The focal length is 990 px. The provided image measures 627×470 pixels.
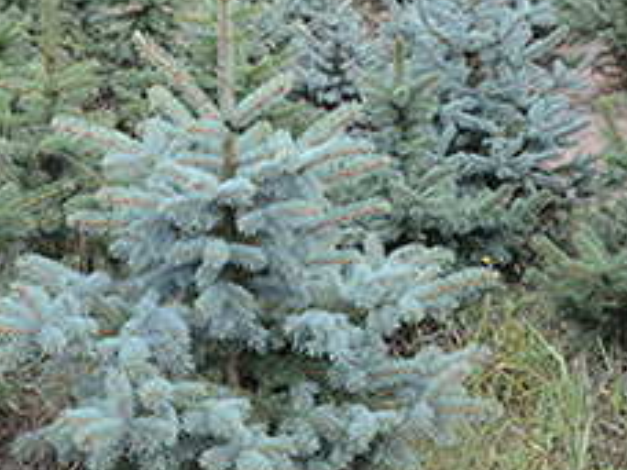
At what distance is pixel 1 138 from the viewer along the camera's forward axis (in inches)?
160

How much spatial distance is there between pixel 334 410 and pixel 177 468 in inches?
18.5

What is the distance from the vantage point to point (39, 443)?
365 centimetres

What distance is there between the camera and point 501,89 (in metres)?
4.76

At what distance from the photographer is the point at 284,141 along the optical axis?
2.98 meters

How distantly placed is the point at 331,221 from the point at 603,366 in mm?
1614

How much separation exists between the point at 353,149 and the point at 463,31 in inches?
81.0

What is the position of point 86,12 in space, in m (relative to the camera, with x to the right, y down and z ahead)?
(-1.42, -1.43, 6.63)

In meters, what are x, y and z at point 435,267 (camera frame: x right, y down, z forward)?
(0.41, 0.11, 3.38)

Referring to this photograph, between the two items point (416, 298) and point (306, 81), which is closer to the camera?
point (416, 298)

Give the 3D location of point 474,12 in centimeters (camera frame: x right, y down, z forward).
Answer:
(79, -111, 483)

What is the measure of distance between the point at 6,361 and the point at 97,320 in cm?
27

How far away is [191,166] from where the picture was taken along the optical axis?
2.97 meters

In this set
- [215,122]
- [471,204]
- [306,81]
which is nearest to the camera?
[215,122]

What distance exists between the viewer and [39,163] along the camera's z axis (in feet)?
14.2

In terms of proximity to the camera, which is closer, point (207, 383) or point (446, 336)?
point (207, 383)

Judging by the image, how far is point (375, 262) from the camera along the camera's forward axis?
346cm

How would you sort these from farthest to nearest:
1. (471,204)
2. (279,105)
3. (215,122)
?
(471,204) → (279,105) → (215,122)

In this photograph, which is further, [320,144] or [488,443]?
[488,443]

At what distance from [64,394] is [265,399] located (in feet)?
3.18

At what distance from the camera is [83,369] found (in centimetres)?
343

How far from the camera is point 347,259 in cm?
312

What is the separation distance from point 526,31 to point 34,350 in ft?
9.11
